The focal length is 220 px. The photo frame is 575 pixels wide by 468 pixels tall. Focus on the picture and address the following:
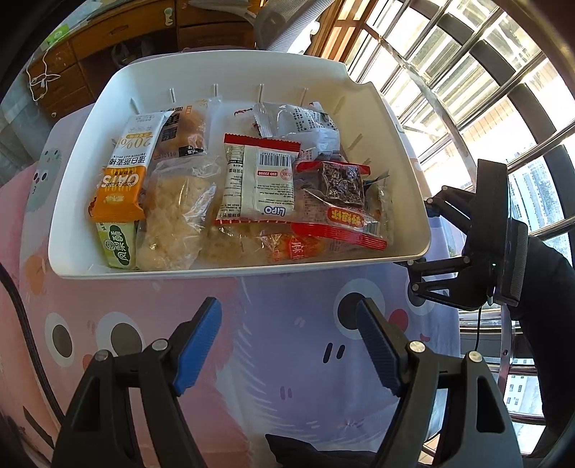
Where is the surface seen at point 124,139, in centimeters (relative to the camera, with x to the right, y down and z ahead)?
(-15.0, -9.7, 14.8)

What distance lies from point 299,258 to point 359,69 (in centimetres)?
69.6

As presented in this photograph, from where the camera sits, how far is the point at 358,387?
202 mm

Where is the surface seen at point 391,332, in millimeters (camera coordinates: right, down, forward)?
(44, 37, 80)

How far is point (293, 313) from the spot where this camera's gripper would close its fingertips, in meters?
0.09

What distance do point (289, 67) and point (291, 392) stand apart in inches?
14.38

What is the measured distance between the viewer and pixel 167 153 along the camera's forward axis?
0.577ft

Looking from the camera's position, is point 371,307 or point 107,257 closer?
point 371,307

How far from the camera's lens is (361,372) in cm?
20.7

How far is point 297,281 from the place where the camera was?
8.56 inches

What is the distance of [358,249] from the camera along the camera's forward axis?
0.585 ft

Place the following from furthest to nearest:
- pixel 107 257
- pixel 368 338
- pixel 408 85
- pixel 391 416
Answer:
pixel 408 85 > pixel 391 416 > pixel 107 257 > pixel 368 338

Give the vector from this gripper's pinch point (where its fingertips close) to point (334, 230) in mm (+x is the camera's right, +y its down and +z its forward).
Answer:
(38, -45, 38)

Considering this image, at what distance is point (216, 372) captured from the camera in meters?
0.18

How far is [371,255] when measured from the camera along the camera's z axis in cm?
18.3

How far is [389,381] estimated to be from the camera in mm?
65

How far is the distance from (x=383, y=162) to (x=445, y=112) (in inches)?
10.96

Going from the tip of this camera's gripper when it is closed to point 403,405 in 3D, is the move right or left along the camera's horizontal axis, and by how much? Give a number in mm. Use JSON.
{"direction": "right", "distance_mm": 35}

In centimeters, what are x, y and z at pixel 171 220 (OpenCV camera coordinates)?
(-8.5, -1.8, 14.9)

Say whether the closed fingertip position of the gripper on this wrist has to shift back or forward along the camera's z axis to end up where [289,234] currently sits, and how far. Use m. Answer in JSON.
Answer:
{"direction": "forward", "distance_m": 0.045}

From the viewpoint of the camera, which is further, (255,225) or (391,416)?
(391,416)

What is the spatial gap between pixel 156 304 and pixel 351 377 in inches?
8.55

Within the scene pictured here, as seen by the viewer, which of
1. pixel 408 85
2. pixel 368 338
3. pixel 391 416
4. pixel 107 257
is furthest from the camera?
pixel 408 85

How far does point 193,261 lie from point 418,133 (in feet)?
5.42

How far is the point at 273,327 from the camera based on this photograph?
20.2 cm

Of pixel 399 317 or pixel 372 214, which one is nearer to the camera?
pixel 372 214

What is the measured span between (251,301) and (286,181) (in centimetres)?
11.4
